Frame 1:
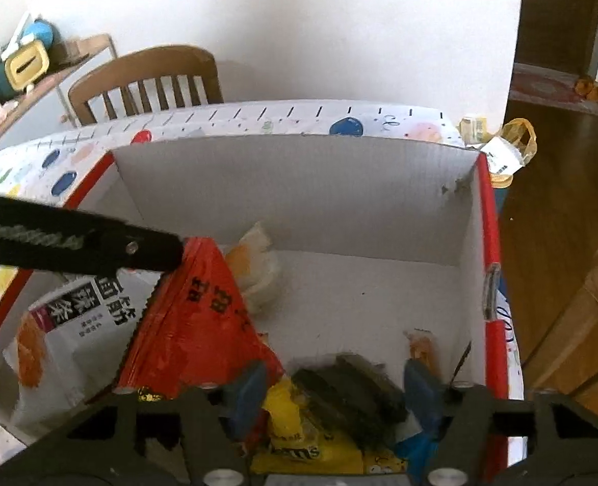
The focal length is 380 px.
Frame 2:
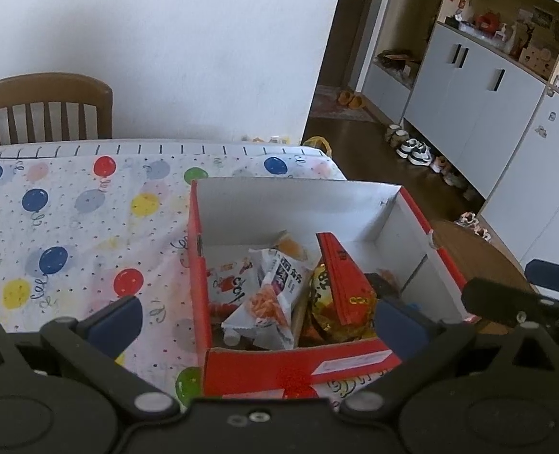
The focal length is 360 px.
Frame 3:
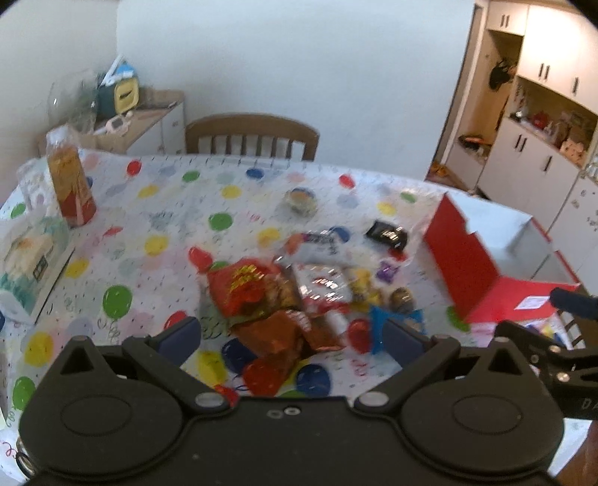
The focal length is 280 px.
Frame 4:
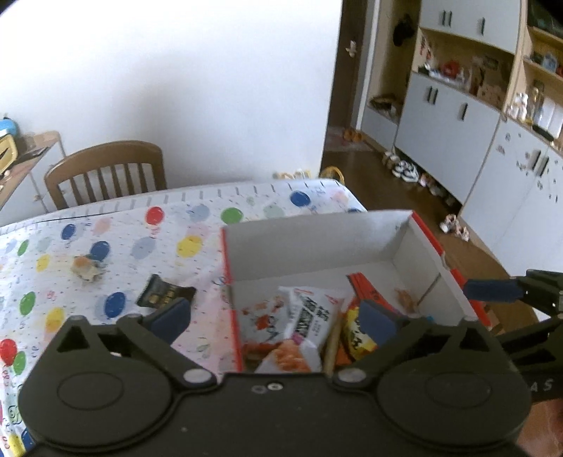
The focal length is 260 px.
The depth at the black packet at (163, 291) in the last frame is 0.327 m.
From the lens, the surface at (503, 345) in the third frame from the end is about 0.076 m away.
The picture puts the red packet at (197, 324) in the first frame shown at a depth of 0.162 m.
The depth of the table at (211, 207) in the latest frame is 0.499 m.
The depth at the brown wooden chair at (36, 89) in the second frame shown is 0.695 m.
